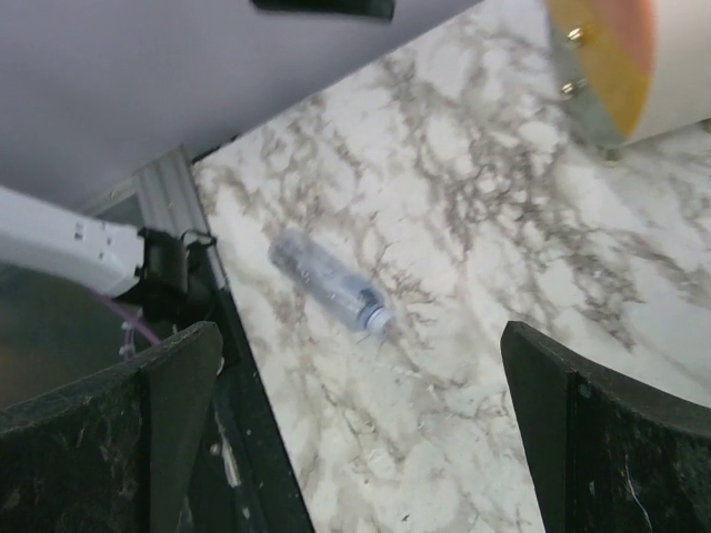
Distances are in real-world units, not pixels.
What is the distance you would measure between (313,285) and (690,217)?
0.443 m

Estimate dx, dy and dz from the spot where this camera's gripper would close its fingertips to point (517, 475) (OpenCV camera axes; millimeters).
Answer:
(159, 188, 315)

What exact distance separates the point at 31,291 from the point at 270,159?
425 millimetres

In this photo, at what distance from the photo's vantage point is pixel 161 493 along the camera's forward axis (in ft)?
0.363

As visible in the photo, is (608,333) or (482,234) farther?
(482,234)

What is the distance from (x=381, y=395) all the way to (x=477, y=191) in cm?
27.8

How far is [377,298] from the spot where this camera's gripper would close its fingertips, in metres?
0.427

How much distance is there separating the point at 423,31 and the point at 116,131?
19.78 inches

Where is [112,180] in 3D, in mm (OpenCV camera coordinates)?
(-389, -138, 791)

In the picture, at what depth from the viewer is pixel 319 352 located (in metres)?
0.580

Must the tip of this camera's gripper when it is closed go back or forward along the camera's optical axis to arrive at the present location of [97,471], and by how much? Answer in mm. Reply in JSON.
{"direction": "back", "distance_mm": 63}

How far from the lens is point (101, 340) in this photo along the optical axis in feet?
2.243

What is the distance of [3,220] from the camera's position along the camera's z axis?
41.1cm

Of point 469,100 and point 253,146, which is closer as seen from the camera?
point 469,100

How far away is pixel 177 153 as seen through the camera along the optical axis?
0.789 metres

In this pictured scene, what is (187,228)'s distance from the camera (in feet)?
2.368

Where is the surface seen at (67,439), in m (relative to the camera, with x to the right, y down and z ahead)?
(-0.046, 0.028, 0.078)

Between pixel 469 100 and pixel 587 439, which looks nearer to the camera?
pixel 587 439

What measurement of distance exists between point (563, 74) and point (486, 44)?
0.522 feet

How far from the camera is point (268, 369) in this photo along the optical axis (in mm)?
592

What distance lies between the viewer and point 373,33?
75.8 centimetres

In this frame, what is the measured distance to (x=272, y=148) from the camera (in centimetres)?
73.7

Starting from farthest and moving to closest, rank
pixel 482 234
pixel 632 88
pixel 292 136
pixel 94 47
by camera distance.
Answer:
1. pixel 292 136
2. pixel 94 47
3. pixel 482 234
4. pixel 632 88

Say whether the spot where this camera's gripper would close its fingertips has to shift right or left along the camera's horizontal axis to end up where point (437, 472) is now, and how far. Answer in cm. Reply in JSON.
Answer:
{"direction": "right", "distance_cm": 8.3}

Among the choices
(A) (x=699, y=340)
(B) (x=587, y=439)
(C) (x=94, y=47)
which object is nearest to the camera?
(B) (x=587, y=439)

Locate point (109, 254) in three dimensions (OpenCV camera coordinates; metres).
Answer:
(-0.240, -0.011, 0.482)

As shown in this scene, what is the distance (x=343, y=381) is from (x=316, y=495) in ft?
0.407
